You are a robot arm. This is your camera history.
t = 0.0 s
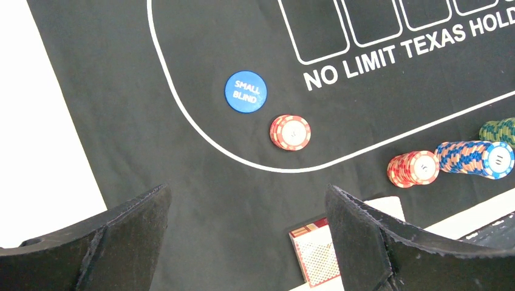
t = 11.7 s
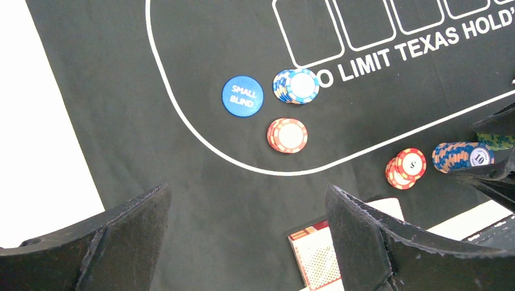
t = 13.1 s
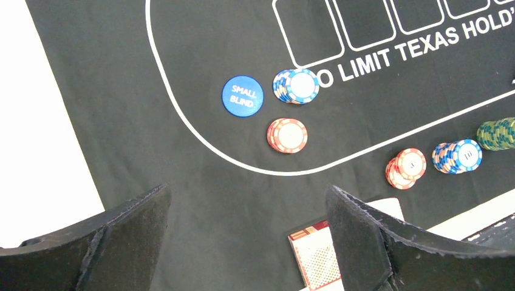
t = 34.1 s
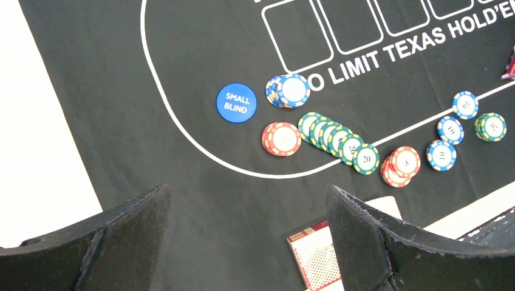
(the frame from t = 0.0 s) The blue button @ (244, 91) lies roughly 18 cm from the fingertips.
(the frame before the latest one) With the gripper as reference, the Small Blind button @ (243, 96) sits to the left.
